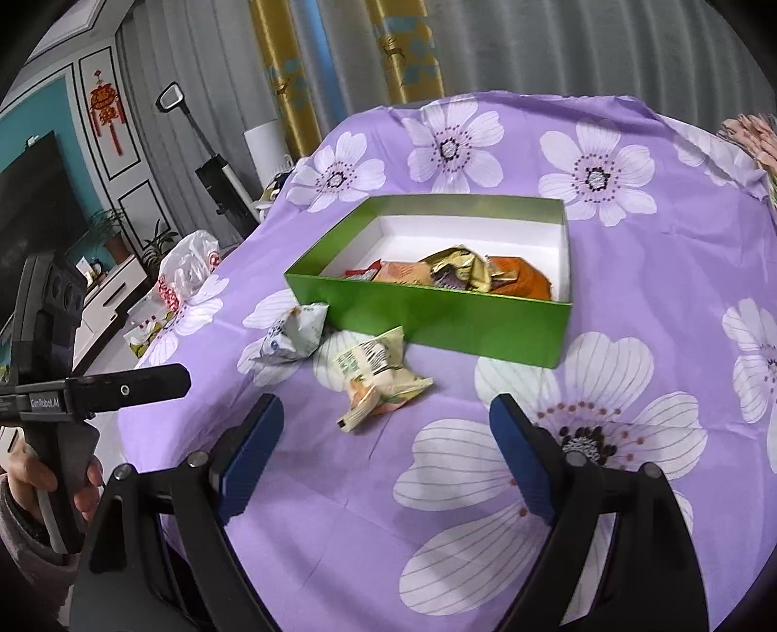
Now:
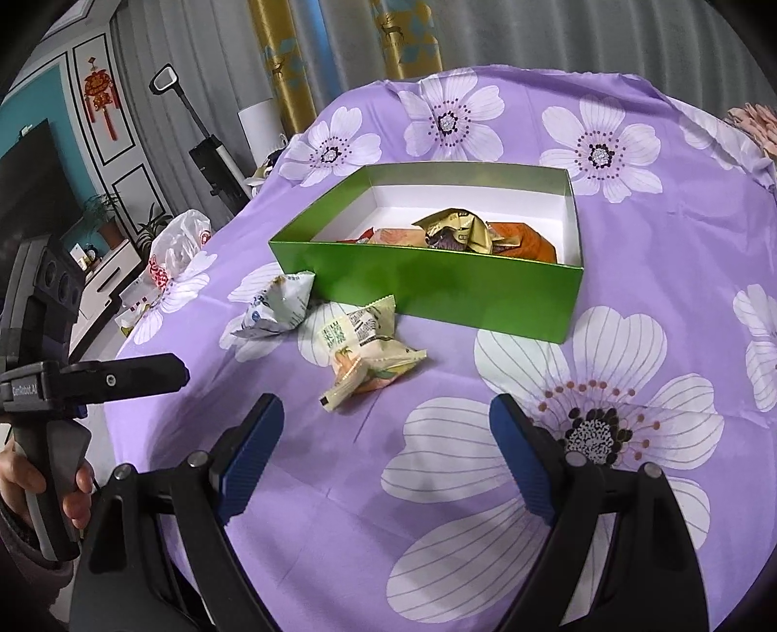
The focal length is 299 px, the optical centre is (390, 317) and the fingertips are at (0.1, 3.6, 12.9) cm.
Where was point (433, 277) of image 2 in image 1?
[437, 310]
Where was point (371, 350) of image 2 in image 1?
[383, 378]
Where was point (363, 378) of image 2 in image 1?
[376, 404]
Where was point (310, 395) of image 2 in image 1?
[324, 414]
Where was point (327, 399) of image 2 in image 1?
[344, 422]
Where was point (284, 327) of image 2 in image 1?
[300, 355]
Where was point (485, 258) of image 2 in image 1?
[485, 297]
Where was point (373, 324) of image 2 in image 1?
[384, 354]
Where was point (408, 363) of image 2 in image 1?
[416, 389]
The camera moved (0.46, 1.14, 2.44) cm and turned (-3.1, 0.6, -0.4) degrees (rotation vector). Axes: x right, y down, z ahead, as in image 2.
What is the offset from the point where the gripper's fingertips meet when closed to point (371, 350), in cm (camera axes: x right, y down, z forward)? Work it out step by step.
In image 1: (383, 378)
Lens distortion: too large to triangulate
Depth by eye ≈ 18.8 cm
Right of the camera = (x − centre x) × depth ÷ focal length = (371 − 390) × 18.8 ÷ 299 = -1.2 cm
Down from the camera = (y − centre y) × depth ÷ focal length = (350 − 317) × 18.8 ÷ 299 = 2.1 cm
Offset = (right, down, depth) − fingertips = (-1.2, 2.1, 18.8) − (0.1, 3.6, 12.9) = (-1.3, -1.5, 5.9) cm
Between the fingers? no
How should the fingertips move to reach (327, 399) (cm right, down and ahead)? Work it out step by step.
In image 1: (344, 422)
Lens distortion: small
Corrected for the turn = (344, 422) rotated by (3.1, -0.6, 0.4) degrees = (341, 404)
Parallax in x = 341 − 327 = 14 px
Pixels from centre = 341 − 390 = -49 px
Depth = (focal length × move right − pixels from centre × move ahead) ÷ parallax = (299 × 0.46 − (-49) × 2.44) ÷ 14 = (137.54 − (-119.56)) ÷ 14 = 257.1 ÷ 14 = 18.4 cm
Right of the camera ≈ -4.1 cm
Down from the camera ≈ 5.3 cm
Offset = (right, down, depth) − fingertips = (-4.1, 5.3, 18.4) − (0.1, 3.6, 12.9) = (-4.2, 1.7, 5.5) cm
Between the fingers? no
